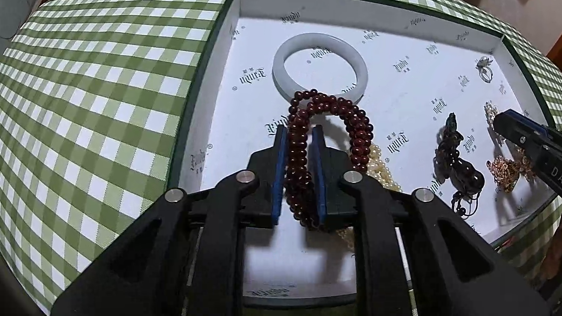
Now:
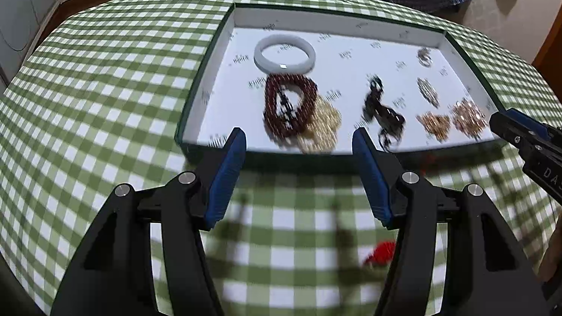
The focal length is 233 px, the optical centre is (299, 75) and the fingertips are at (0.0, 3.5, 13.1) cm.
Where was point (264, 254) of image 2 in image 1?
out of view
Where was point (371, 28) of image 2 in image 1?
[427, 26]
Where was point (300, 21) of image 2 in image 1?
[334, 10]
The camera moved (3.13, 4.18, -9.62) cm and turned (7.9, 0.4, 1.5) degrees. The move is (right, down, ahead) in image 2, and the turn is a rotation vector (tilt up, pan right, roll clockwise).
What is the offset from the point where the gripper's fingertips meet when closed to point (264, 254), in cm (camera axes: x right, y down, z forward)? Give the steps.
In image 1: out of view, so can't triangulate
Estimated depth ≈ 11.4 cm
Right of the camera ≈ -2.3 cm
Down from the camera ≈ 11.4 cm
Offset = (right, down, depth) − fingertips = (-2.3, 11.4, 11.4) − (0.0, 3.5, 13.1) = (-2.3, 7.9, -1.7) cm
Is that point where the fingertips would close? no
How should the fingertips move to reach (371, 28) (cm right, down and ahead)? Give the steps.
In image 1: (427, 26)
Lens distortion: too large to triangulate
Estimated depth ≈ 31.8 cm
Right of the camera ≈ 10.3 cm
Down from the camera ≈ -6.7 cm
Offset = (right, down, depth) − fingertips = (10.3, -6.7, 31.8) − (0.0, 3.5, 13.1) = (10.3, -10.2, 18.7) cm
Is that point where the fingertips would close? no
